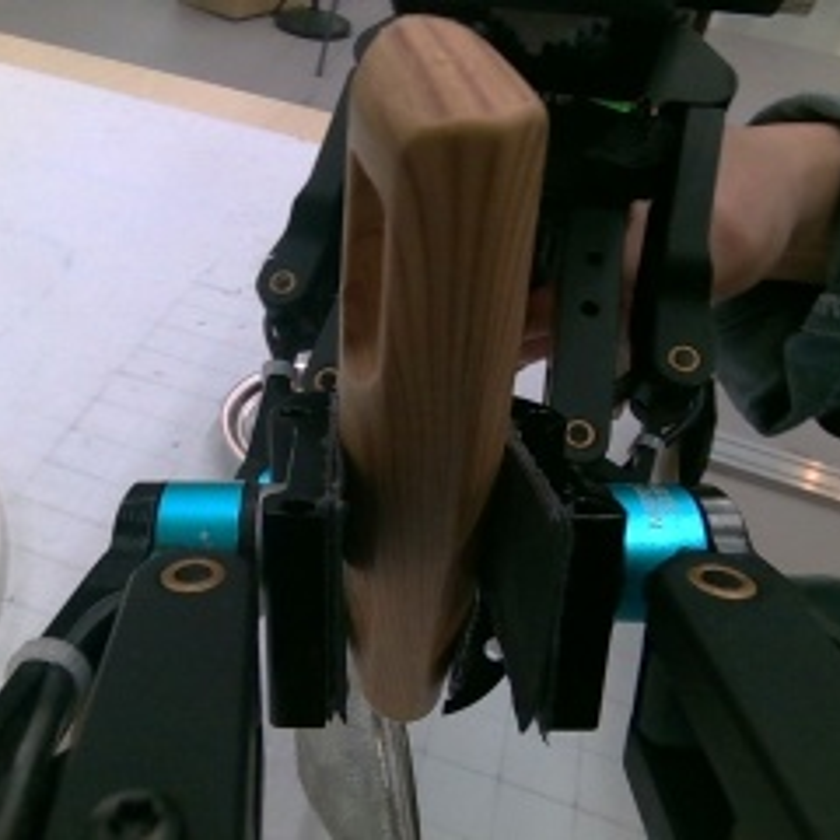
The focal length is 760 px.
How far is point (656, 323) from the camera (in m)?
0.138
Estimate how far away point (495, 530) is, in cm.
8.9
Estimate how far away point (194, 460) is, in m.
0.301
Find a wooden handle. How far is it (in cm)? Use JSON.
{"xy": [446, 141], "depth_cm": 6.3}
